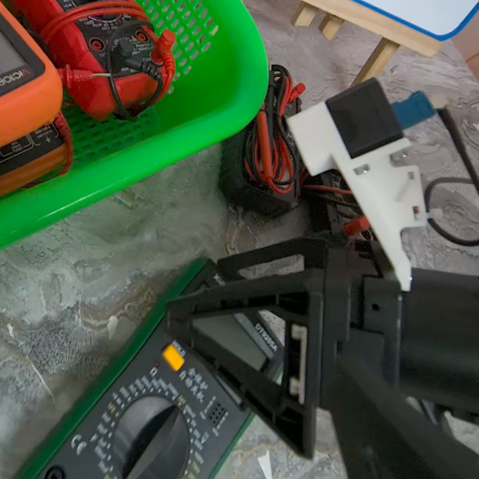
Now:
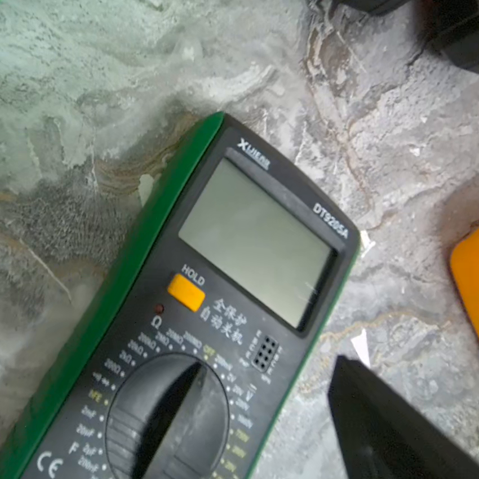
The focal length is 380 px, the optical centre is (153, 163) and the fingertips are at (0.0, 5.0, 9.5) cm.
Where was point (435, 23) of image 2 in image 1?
[312, 224]
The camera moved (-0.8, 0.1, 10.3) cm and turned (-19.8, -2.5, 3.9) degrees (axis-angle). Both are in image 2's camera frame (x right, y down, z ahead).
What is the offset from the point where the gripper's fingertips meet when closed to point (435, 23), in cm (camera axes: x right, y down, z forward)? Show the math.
Same point in image 1: (312, 224)
Lens distortion: small
Without the rotation = (312, 224) rotated by (19.8, 2.5, -3.9) degrees = (333, 79)
Parallax in x = 333 - 435 = -102 px
Pixels from centre = 333 - 153 = 180 px
Depth = (focal length × move right - pixels from centre × move ahead) / parallax = (380 × (-0.8) - 180 × 10.3) / (-102) = (-304 - 1854) / (-102) = -2158 / (-102) = 21.2 cm
Right of the camera ≈ 15.9 cm
Down from the camera ≈ -7.3 cm
From the fingertips = (right, down, depth) - fingertips = (15.9, -7.3, 21.2) - (0.0, 5.0, 9.5) = (15.9, -12.3, 11.7) cm
Would the fingertips close on that exact spot? no
